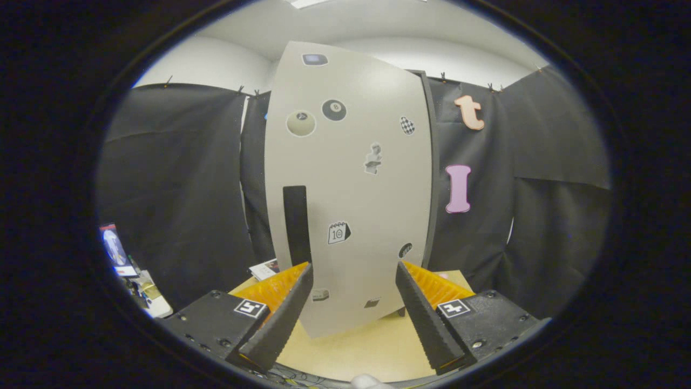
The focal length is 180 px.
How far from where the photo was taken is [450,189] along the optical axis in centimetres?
89.3

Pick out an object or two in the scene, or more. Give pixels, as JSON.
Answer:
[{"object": "shoe cabinet", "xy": [351, 183]}, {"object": "stickers", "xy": [339, 232]}, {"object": "black vertical handle strip", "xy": [296, 224]}, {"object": "worktop", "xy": [351, 351]}, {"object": "dark side panel", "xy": [432, 178]}]

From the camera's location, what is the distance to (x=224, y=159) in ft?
2.729

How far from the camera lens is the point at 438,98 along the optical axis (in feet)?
2.650

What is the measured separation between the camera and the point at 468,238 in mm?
894

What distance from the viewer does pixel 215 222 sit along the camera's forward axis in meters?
0.794

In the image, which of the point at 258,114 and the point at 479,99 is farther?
the point at 258,114

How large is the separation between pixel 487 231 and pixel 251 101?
1894 millimetres

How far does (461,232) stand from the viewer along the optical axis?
0.905 meters

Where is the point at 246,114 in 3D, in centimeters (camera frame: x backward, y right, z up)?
(-94.7, -73.5, 70.8)

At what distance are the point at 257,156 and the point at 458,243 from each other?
1.397 metres

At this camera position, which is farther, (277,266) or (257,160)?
(257,160)

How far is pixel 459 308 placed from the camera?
6.4cm

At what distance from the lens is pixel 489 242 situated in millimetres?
840

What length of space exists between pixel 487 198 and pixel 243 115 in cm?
170.4

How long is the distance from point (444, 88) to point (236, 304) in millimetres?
1307

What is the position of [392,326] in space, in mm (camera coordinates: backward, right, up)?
(-463, 149, -506)
